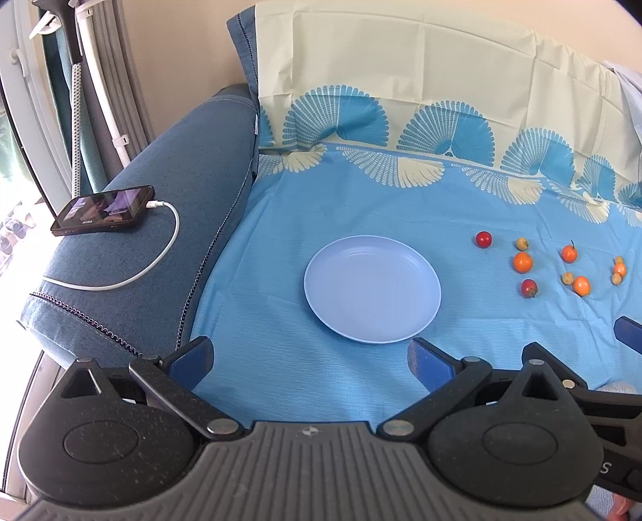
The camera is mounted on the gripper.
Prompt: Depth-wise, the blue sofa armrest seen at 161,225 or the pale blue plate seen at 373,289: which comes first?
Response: The blue sofa armrest.

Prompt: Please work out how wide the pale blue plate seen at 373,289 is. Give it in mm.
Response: ~197 mm.

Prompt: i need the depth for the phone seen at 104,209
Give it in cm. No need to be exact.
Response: ~31 cm.

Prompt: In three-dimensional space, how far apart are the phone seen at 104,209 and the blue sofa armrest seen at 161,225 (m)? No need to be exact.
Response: ~0.08 m.

